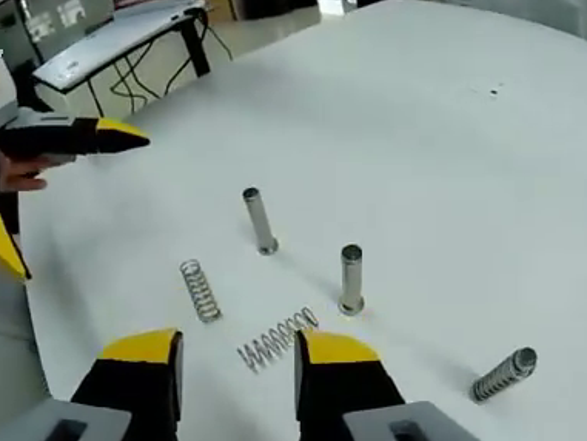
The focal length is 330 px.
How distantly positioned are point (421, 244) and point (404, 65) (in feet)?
1.178

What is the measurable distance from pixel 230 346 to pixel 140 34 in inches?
16.39

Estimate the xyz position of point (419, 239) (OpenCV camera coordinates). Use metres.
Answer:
(0.097, 0.016, 0.237)

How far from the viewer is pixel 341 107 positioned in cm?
39.7

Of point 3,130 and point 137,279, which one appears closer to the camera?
point 3,130

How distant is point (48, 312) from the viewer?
230 mm

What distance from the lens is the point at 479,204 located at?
0.814 feet

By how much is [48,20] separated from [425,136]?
19.690 ft

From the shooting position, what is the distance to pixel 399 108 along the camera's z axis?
372mm

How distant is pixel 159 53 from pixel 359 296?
4185 mm

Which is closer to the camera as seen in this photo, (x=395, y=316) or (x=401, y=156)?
(x=395, y=316)

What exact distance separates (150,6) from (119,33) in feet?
0.315

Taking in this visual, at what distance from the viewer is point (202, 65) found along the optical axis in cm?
65.6

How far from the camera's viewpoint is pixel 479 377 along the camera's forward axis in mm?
157

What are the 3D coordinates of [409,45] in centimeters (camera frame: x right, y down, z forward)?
(23.6, -32.0, 53.3)

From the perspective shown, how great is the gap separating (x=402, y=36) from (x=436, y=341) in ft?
2.011

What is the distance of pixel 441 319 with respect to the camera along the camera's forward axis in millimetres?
190

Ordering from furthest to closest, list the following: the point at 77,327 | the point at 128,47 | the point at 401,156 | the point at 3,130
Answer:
1. the point at 128,47
2. the point at 401,156
3. the point at 77,327
4. the point at 3,130

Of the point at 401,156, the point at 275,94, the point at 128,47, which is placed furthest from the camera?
the point at 275,94

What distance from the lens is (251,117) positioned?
0.415 meters

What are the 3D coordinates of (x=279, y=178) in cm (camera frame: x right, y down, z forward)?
(-1.3, -4.1, 31.5)

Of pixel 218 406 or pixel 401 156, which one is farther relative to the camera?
pixel 401 156

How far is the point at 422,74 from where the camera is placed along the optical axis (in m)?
0.432
